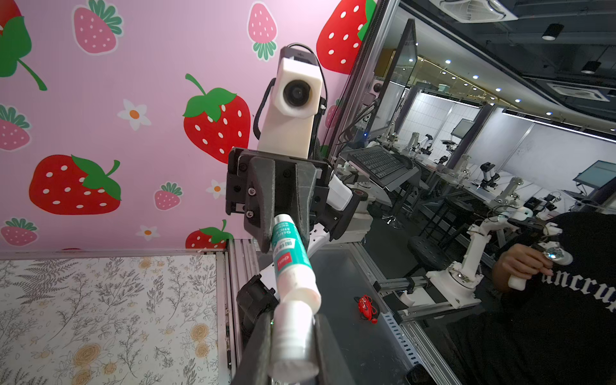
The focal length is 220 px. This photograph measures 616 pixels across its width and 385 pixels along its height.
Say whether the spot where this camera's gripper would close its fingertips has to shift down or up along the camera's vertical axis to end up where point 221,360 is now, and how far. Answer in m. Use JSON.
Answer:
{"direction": "down", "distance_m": 0.280}

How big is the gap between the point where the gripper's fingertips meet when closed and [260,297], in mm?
417

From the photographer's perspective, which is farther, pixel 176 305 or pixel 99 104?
pixel 176 305

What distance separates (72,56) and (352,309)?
87.4 cm

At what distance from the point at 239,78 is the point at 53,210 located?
0.562 meters

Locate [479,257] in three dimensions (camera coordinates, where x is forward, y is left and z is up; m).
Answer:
(0.793, -0.659, -0.200)

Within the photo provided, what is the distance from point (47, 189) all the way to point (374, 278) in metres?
0.982

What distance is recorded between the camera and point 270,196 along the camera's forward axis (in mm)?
165

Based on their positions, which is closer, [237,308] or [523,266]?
[237,308]

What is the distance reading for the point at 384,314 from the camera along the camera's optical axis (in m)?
0.692

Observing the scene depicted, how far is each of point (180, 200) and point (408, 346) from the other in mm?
774

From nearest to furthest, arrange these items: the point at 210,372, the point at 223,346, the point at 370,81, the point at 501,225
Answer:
the point at 210,372 → the point at 223,346 → the point at 370,81 → the point at 501,225

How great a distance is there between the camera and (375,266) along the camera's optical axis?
0.867 meters

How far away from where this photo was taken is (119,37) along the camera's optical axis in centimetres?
42.0

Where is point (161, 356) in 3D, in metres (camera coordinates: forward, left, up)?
(0.449, 0.291, -0.305)

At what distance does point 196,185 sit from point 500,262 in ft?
3.209

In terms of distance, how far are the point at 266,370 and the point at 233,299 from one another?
59.3 centimetres

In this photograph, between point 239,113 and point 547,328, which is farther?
point 547,328

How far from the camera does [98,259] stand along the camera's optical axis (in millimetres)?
578

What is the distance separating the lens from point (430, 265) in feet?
4.293

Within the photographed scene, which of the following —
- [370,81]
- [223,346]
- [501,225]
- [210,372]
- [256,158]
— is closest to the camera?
[256,158]

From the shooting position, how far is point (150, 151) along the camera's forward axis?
54.1 cm

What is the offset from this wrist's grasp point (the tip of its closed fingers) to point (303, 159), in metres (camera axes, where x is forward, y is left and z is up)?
(0.121, -0.002, 0.088)

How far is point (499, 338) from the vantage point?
683mm

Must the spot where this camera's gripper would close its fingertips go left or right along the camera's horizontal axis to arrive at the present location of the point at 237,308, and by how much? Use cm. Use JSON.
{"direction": "left", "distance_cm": 16.6}

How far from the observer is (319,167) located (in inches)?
9.01

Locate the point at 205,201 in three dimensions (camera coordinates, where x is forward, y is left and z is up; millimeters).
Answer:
(656, 290, -5)
